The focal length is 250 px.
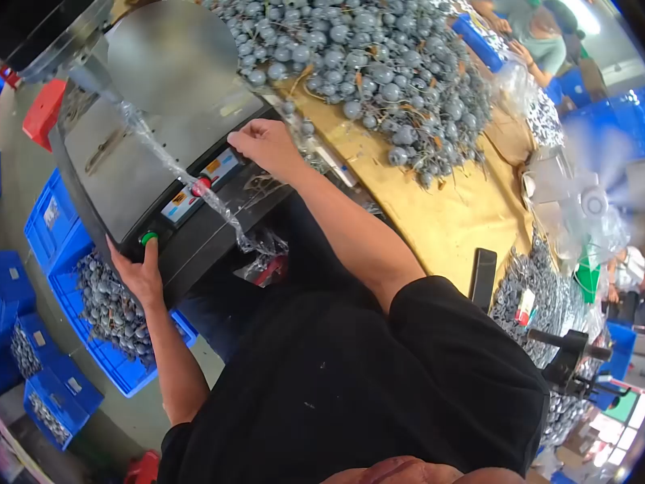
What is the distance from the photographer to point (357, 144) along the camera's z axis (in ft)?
1.44

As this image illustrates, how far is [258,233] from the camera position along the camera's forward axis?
94.0cm

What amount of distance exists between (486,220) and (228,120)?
585mm

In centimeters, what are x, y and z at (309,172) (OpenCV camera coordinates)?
(-1.8, -10.2, 35.4)

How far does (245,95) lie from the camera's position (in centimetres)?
37.2

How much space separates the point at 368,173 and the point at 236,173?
25.1cm

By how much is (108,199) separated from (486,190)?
0.81 m

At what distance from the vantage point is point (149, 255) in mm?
360

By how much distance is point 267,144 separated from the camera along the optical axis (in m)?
0.35

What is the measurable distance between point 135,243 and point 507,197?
2.797 feet

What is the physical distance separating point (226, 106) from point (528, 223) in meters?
0.81

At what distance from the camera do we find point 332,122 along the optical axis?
43.9 centimetres

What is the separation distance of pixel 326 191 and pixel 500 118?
60.7 centimetres

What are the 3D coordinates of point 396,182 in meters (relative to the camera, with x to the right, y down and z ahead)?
(0.143, -0.115, 0.457)

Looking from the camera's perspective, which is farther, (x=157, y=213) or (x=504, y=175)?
(x=504, y=175)

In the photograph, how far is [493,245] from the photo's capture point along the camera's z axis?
1.638 ft

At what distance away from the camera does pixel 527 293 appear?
464 mm

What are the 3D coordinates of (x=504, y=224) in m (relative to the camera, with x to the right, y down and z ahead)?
(0.463, -0.049, 0.506)

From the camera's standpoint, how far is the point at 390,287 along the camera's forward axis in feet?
1.15
